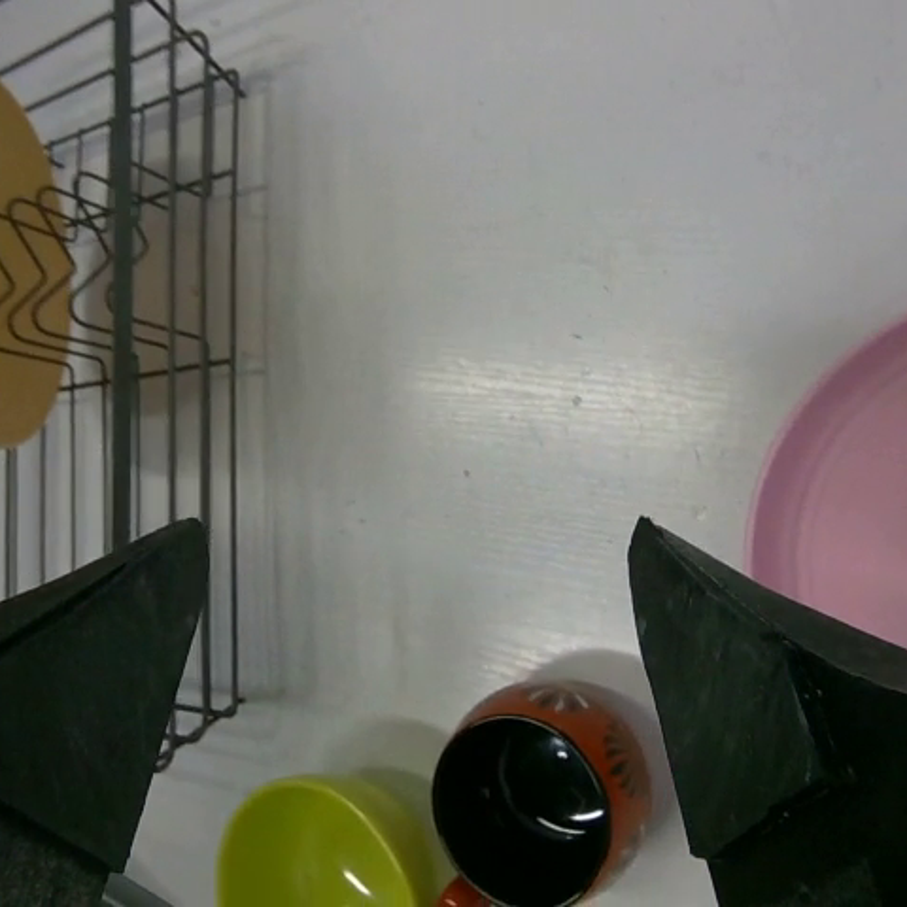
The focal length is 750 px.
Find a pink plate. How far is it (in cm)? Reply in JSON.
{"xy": [889, 520], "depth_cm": 26.9}
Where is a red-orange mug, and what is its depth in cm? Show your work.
Location: (541, 775)
Edge pixels: (433, 793), (650, 793)
Apparent size = 650 - 433 = 217 px
Physical size ≈ 8.4 cm
Depth = focal length × physical size / apparent size = 750 × 8.4 / 217 = 29.0 cm
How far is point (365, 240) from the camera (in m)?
0.400
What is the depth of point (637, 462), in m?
0.321
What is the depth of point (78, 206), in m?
0.521
